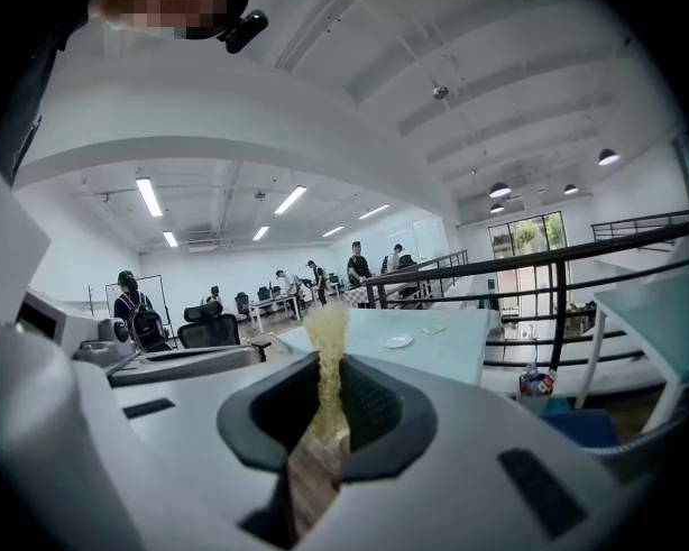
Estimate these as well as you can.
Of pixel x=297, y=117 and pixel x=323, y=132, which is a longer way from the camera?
Pixel x=323, y=132, it's more distant.
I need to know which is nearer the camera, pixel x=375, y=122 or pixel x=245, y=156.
Pixel x=245, y=156 is the nearer one.
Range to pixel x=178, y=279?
It's 3.98 meters away.
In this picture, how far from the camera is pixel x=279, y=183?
Around 3.52 meters.
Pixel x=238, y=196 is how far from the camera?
Looks like 3.41 meters.
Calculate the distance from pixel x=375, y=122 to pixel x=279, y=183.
About 2.45 meters apart.
